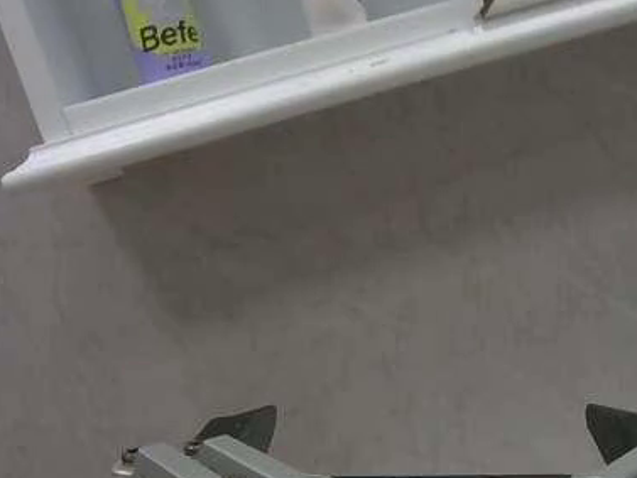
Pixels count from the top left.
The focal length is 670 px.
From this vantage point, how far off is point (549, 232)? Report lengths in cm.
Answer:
Depth: 37.3 centimetres.
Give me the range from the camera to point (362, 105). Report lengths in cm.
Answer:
I'd say 36.5 centimetres.
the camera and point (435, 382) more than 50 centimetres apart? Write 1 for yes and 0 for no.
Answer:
0
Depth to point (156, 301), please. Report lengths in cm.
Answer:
Its depth is about 37.5 centimetres.
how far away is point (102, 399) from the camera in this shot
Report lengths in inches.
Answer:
It's roughly 15.0 inches from the lens.
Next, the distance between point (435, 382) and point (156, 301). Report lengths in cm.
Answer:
They're about 16.4 centimetres apart.
